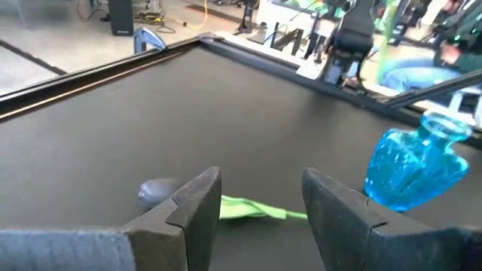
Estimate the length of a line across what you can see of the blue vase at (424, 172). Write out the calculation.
Actual size ≈ 8.1 cm
Opposite edges: (404, 130), (435, 196)
Size in pixels = √((435 - 404)² + (196 - 130)²) = 73 px
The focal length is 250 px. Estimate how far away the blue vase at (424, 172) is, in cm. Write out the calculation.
Depth = focal length × actual size / size in pixels = 250 × 8.1 / 73 = 27.7 cm
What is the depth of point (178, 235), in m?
0.053
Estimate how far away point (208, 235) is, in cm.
8.1
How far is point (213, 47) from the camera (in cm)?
65.7
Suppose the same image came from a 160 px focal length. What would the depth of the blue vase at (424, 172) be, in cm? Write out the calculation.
Depth = focal length × actual size / size in pixels = 160 × 8.1 / 73 = 17.8 cm
